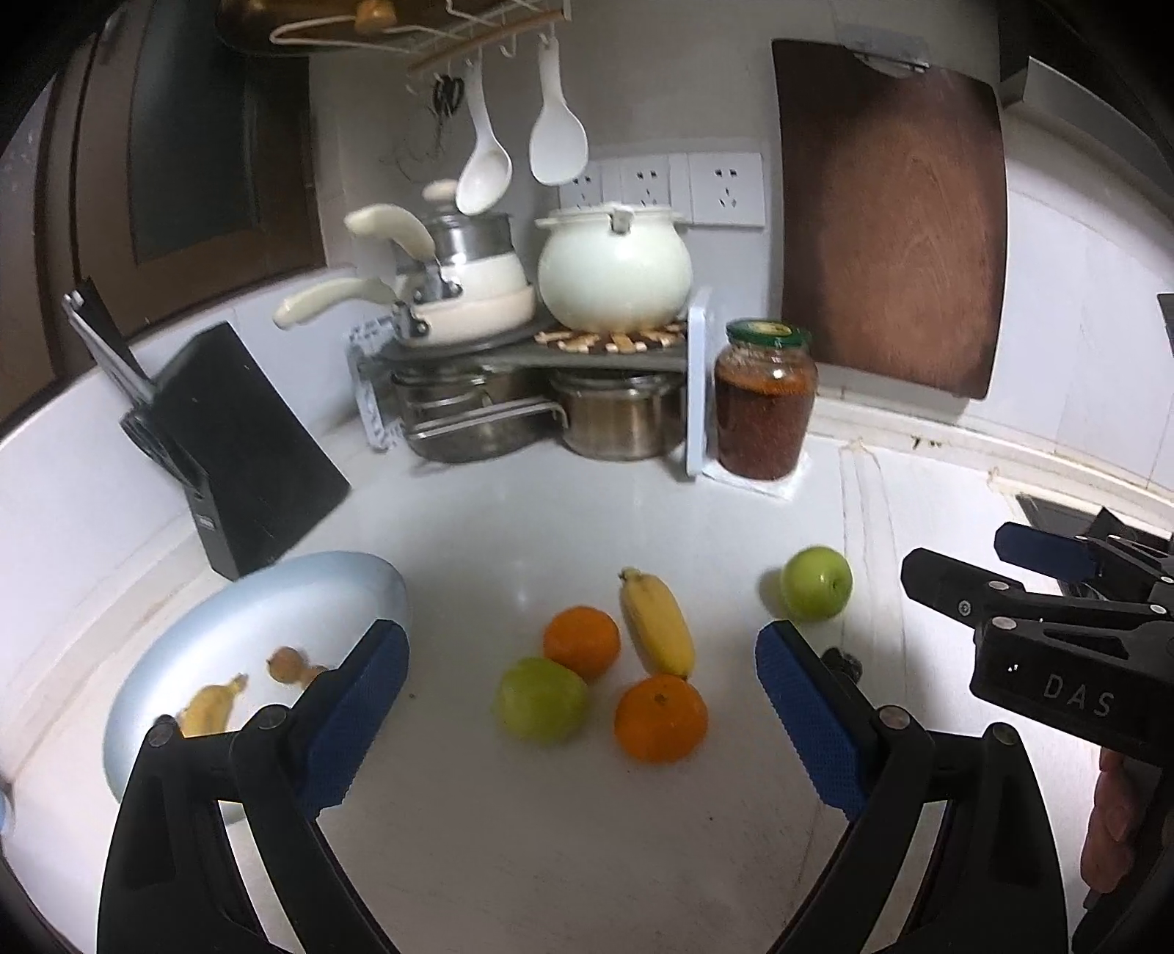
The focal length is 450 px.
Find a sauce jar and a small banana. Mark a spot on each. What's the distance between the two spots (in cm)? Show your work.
Sauce jar: at (764, 379), depth: about 36.1 cm
Small banana: at (650, 604), depth: about 27.5 cm
Difference in the image plane: about 20.6 cm
Depth difference = 36.1 - 27.5 = 8.6 cm
Distance = sqrt(difference in the image plane^2 + depth difference^2) = sqrt(20.6^2 + 8.6^2) = 22.3 cm
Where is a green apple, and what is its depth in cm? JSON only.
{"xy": [817, 577], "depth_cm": 25.1}
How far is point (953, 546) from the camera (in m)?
0.31
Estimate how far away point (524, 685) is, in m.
0.21
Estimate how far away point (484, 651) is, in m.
0.28
